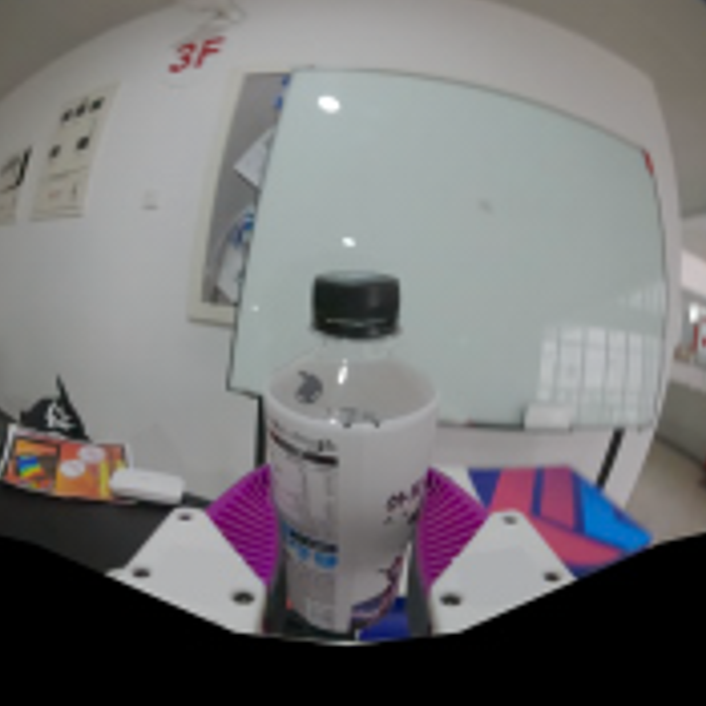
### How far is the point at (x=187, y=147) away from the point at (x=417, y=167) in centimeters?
Best guess: 97.0 cm.

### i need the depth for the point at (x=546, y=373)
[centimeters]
I'd say 76.2 cm.

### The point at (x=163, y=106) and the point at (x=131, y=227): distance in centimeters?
About 56.8 cm apart.

